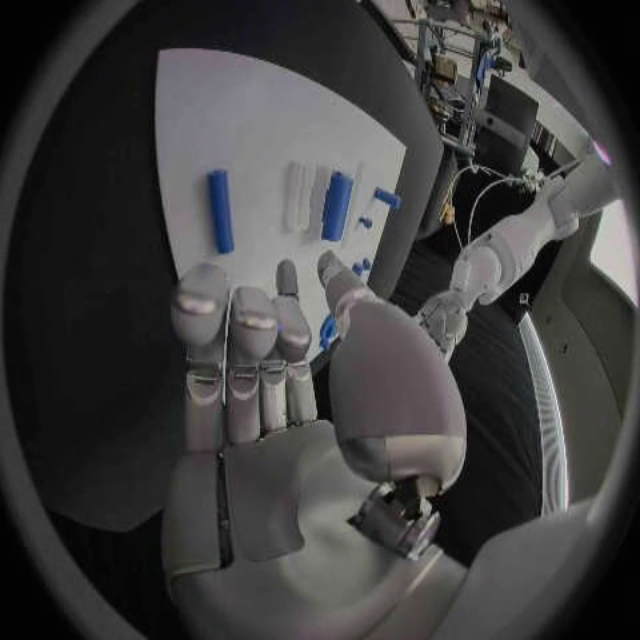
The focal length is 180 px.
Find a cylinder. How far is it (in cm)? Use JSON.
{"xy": [336, 208], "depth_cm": 17.9}
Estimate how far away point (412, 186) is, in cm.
38.7
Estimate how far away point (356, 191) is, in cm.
22.5
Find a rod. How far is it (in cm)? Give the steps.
Position in the image: (223, 211)
Endpoints: (216, 169), (224, 253)
Apparent size = sqrt((224 - 216)^2 + (253 - 169)^2) = 84 px
Physical size ≈ 5.1 cm
Depth = focal length * physical size / apparent size = 180 * 5.1 / 84 = 10.9 cm
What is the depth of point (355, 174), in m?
0.207
